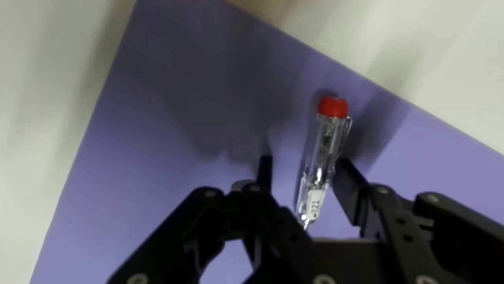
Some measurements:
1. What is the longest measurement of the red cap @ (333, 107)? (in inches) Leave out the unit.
0.6
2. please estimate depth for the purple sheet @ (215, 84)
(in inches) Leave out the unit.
6.1
